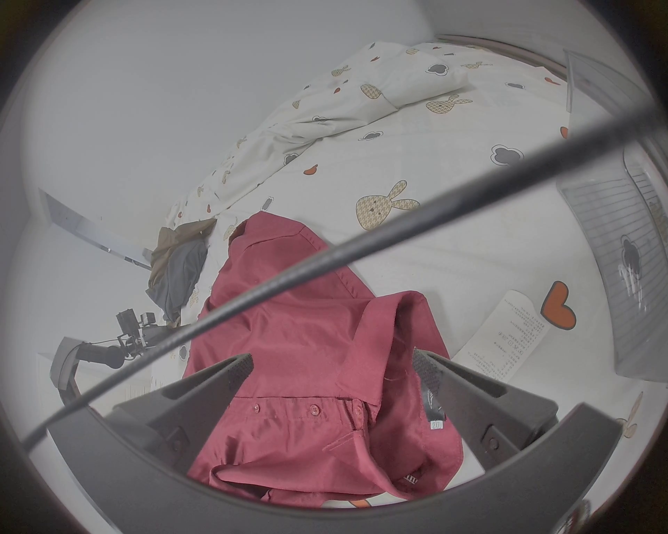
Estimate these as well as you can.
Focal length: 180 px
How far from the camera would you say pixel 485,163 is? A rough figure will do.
about 0.16 m
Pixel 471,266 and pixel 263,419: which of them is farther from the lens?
pixel 263,419
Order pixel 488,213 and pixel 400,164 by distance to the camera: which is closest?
pixel 488,213
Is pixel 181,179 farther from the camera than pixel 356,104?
yes
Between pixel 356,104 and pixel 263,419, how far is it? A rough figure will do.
about 0.55 m
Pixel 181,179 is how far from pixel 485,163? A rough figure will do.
about 1.49 m
